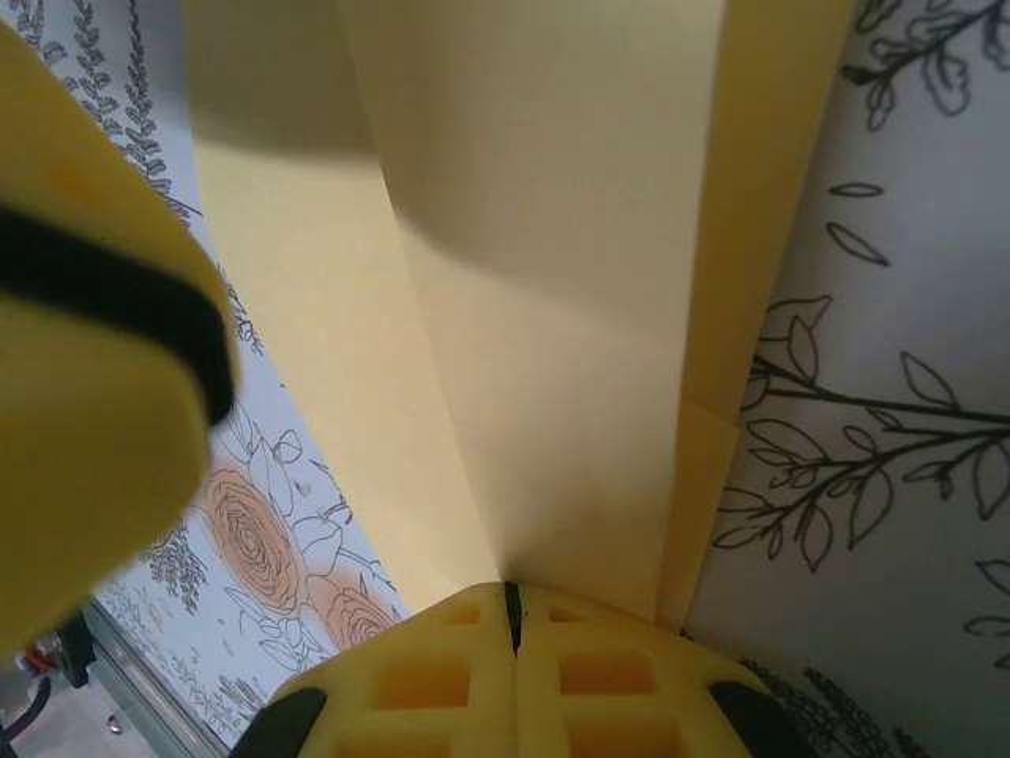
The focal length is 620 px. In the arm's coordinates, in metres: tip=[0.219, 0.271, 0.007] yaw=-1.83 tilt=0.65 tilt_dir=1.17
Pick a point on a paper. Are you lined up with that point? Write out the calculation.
Paper: pixel (537, 285)
Spot straight below the gripper: (522, 609)
Gap right in the image ~ 0.006 m
Gap up in the image ~ 0.051 m
Image right, in the arm's axes = (cos(yaw), sin(yaw)) = (cos(-1.83), sin(-1.83)) = (-0.256, -0.967)
Image up, in the arm's axes = (-sin(yaw), cos(yaw)) = (0.967, -0.256)
Move = gap right * image right + gap up * image up = 0.006 * (-0.256, -0.967) + 0.051 * (0.967, -0.256) = (0.048, -0.019) m
Goal = tip + move = (0.219, 0.271) + (0.048, -0.019) = (0.267, 0.252) m
Distance to move = sqrt(0.048**2 + (-0.019)**2) = 0.052 m
Lined up (within 0.02 m)? 0.052 >= 0.02, so no
